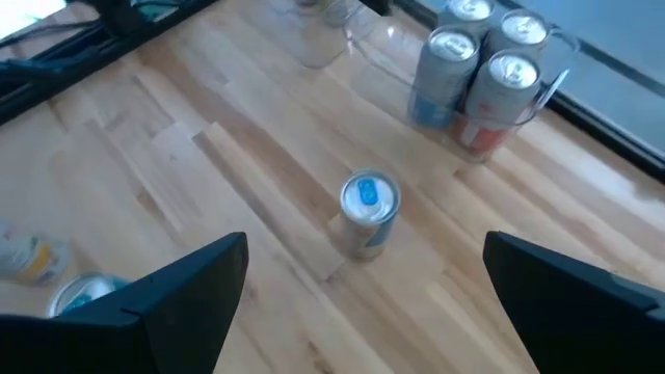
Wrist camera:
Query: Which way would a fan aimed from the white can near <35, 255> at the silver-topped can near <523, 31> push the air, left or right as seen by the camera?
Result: Right.
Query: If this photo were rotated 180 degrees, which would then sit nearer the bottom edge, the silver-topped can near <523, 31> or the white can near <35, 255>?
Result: The silver-topped can.
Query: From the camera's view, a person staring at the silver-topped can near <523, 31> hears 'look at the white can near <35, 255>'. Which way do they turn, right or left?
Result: Left.
